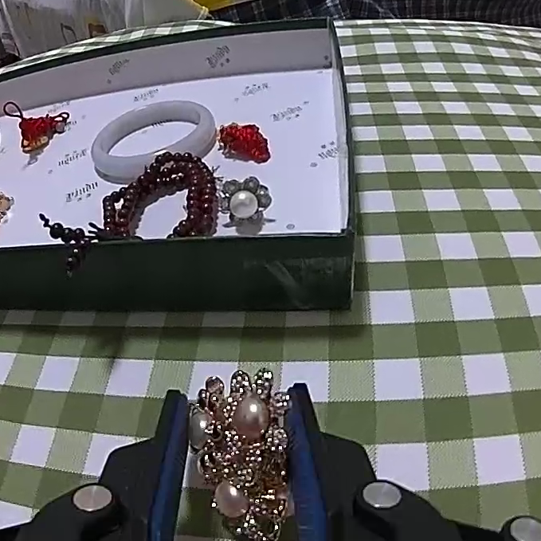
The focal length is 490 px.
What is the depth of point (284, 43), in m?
0.28
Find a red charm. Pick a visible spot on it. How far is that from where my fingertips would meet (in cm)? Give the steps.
Where the fingertips would meet: pixel (236, 420), depth ≈ 12.9 cm
Red charm: pixel (242, 142), depth ≈ 22.7 cm
Forward = object depth - fingertip depth = 22.7 - 12.9 = 9.8 cm
Right of the fingertips ≈ 0.4 cm
Down from the fingertips ≈ -10.5 cm
Total distance = sqrt(forward^2 + right^2 + down^2) = sqrt(9.8^2 + 0.4^2 + (-10.5)^2) = 14.4 cm
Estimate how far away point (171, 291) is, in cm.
16.4
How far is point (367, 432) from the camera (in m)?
0.13
